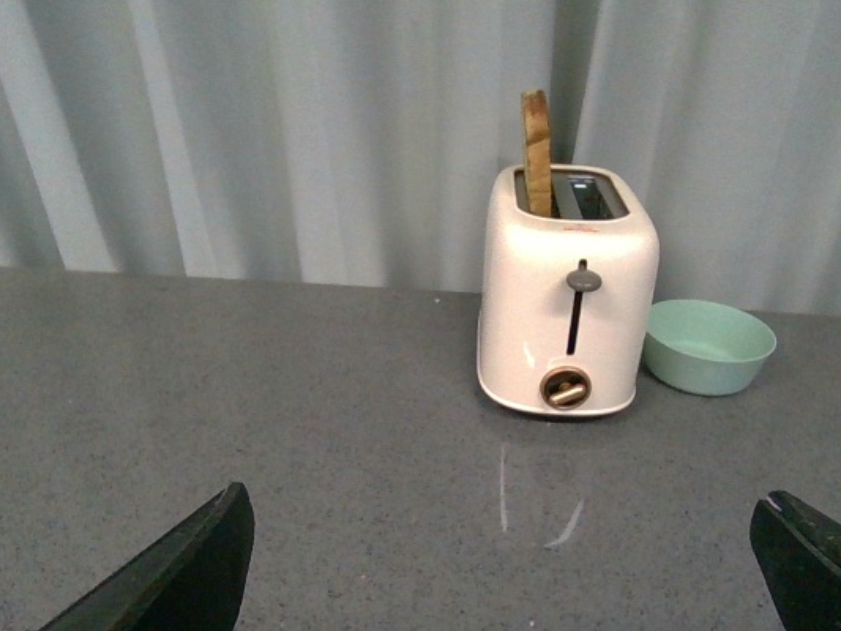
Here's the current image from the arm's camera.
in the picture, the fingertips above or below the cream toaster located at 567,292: Below.
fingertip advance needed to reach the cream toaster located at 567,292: 0.35 metres.
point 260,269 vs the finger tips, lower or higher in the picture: Higher.
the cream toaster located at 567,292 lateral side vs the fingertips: Right.
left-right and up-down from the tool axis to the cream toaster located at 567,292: 0.08 metres right, 0.11 metres down.
